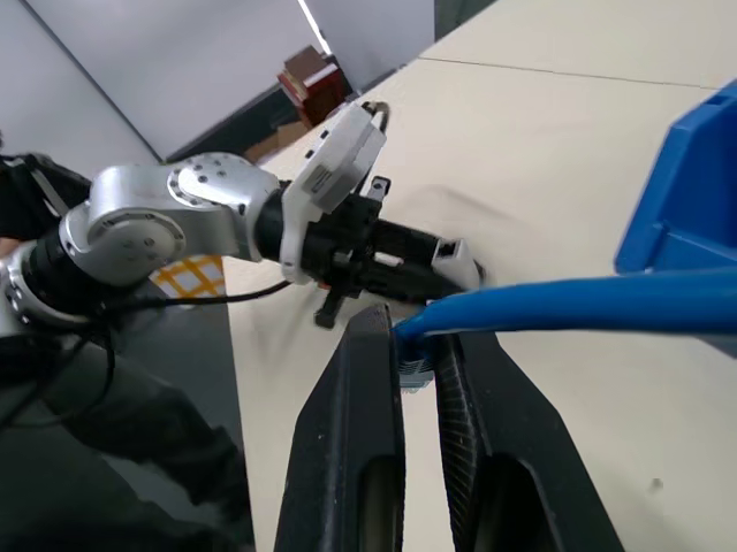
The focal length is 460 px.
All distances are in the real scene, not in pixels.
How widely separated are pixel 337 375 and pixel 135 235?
0.789ft

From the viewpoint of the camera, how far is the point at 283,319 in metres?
0.352

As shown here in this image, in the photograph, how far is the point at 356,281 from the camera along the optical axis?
0.262 m

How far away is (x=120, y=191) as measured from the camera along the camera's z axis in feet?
0.863

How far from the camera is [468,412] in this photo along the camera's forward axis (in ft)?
0.213

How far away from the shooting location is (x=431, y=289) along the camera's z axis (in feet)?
0.849

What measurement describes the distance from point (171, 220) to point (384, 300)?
14.7 cm

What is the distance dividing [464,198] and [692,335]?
0.317 m

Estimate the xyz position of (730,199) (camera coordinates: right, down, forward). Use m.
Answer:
(0.157, -0.034, 0.191)

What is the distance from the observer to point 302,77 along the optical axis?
5.108 feet

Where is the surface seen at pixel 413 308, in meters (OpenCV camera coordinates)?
(0.033, 0.019, 0.293)

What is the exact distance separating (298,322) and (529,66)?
0.353m

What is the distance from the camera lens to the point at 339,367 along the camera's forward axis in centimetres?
7.2

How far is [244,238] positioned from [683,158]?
22.3 centimetres

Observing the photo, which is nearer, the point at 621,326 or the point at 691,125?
the point at 621,326

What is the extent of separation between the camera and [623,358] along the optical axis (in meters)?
0.203

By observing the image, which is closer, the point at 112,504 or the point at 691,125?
the point at 691,125

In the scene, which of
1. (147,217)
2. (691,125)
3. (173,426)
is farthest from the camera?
(173,426)

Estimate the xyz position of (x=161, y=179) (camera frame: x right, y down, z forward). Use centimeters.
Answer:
(-12.3, -6.1, 27.6)

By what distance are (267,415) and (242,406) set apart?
0.027 meters

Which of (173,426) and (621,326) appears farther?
(173,426)

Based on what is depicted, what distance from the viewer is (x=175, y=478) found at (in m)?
0.908

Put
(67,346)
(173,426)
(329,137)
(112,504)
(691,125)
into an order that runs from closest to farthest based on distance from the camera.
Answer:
(691,125) → (329,137) → (67,346) → (112,504) → (173,426)
